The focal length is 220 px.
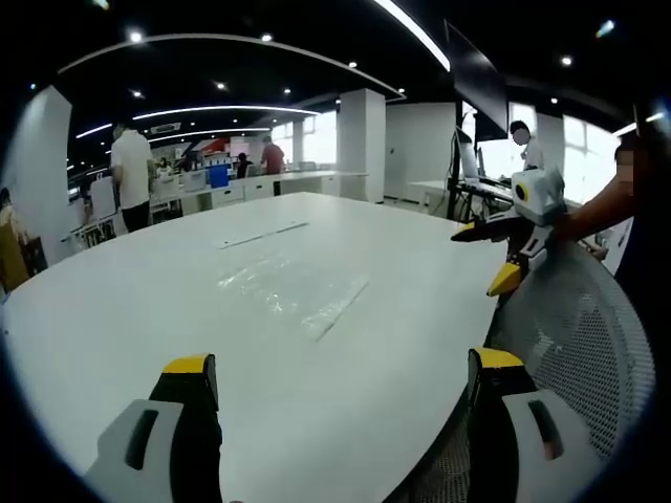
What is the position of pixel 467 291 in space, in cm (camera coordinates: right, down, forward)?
(22.5, 6.8, 35.7)

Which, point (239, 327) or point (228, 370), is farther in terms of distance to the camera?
point (239, 327)

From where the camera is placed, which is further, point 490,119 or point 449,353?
point 490,119

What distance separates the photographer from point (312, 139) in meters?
5.409

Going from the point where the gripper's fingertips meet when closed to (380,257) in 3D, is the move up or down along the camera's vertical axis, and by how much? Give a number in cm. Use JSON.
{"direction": "up", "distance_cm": 4.4}

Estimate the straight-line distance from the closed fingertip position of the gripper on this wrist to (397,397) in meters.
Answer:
0.123

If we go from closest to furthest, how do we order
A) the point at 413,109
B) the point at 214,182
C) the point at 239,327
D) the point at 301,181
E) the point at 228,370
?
the point at 228,370 < the point at 239,327 < the point at 214,182 < the point at 301,181 < the point at 413,109

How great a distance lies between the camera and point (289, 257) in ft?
1.617

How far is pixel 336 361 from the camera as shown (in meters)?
0.232

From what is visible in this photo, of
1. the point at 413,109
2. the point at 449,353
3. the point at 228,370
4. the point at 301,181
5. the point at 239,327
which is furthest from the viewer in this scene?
the point at 413,109

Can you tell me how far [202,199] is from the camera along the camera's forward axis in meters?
2.343

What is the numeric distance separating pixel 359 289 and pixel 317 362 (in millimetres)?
165

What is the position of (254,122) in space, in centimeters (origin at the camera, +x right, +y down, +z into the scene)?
(-270.0, -403.3, 555.1)

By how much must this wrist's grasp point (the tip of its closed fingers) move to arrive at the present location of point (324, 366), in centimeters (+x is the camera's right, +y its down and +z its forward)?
(-1.8, 7.3, 10.1)

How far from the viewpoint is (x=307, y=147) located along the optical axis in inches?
220.05

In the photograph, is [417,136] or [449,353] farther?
[417,136]

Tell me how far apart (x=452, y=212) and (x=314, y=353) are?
1004 millimetres

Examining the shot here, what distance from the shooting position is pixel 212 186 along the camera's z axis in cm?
225.1

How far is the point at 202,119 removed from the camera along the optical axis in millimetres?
4604

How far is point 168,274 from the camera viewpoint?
1.309ft

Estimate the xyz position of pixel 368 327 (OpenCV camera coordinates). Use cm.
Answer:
(3.4, 9.7, 28.6)

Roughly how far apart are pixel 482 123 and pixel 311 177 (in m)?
2.295

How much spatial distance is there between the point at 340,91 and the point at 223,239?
5.024 m

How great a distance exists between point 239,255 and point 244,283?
14.5 centimetres

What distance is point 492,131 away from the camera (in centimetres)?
127.6

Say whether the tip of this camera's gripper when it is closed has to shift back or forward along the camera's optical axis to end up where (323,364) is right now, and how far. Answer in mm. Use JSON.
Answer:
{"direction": "forward", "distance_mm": 104}

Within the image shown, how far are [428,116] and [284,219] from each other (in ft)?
15.066
